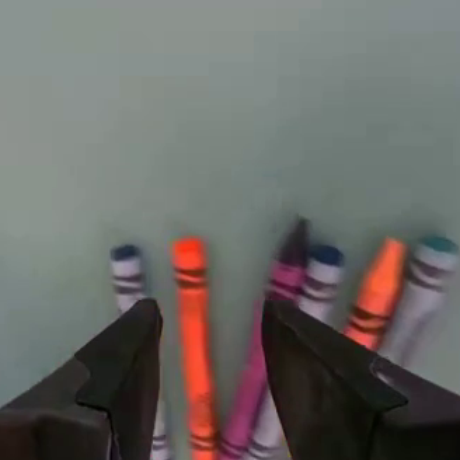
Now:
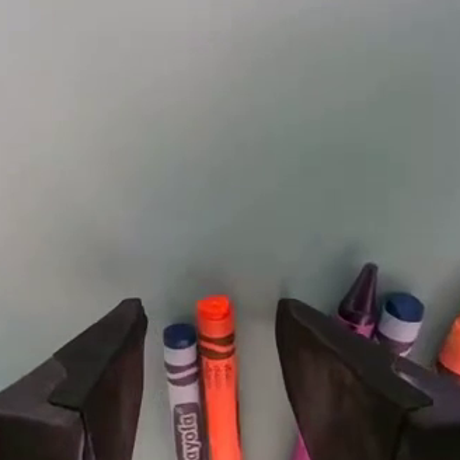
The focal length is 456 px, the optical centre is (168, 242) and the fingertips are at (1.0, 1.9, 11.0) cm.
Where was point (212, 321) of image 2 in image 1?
[185, 256]
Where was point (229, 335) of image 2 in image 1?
[200, 269]
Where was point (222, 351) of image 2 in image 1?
[194, 281]
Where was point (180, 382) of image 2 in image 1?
[128, 290]
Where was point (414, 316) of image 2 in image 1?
[334, 261]
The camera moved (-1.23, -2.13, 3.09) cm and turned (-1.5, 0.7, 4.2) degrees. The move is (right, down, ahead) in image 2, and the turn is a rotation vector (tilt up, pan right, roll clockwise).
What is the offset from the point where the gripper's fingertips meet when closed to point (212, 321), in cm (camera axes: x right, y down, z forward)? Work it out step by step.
Same point in image 1: (185, 256)
Lens distortion: small
Without the rotation = (185, 256) rotated by (1.5, -0.7, -4.2) degrees = (180, 243)
Shift in y = 243 - 321 = -78 px
Pixels from centre = 243 - 242 = 1 px
Depth = (focal length * move down - pixels from centre * move ahead) / shift = (456 * (-2.13) - 1 * 3.09) / (-78) = (-971.28 - 3.09) / (-78) = -974.37 / (-78) = 12.5 cm
Right of the camera = (x - centre x) * depth / focal length = (212 - 168) * 12.5 / 456 = 1.2 cm
Down from the camera = (y - centre y) * depth / focal length = (321 - 242) * 12.5 / 456 = 2.2 cm
From the fingertips = (right, down, depth) - fingertips = (1.2, 2.2, 12.5) - (1.0, 1.9, 11.0) = (0.2, 0.3, 1.5) cm
Between the fingers? maybe
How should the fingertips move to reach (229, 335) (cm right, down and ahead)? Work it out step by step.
Same point in image 1: (200, 269)
Lens distortion: small
Without the rotation = (200, 269) rotated by (1.5, -0.7, -4.2) degrees = (196, 255)
Shift in y = 255 - 335 = -80 px
Pixels from centre = 255 - 242 = 13 px
Depth = (focal length * move down - pixels from centre * move ahead) / shift = (456 * (-2.13) - 13 * 3.09) / (-80) = (-971.28 - 40.17) / (-80) = -1011.45 / (-80) = 12.6 cm
Right of the camera = (x - centre x) * depth / focal length = (229 - 168) * 12.6 / 456 = 1.7 cm
Down from the camera = (y - centre y) * depth / focal length = (335 - 242) * 12.6 / 456 = 2.6 cm
From the fingertips = (right, down, depth) - fingertips = (1.7, 2.6, 12.6) - (1.0, 1.9, 11.0) = (0.7, 0.7, 1.6) cm
Between the fingers? maybe
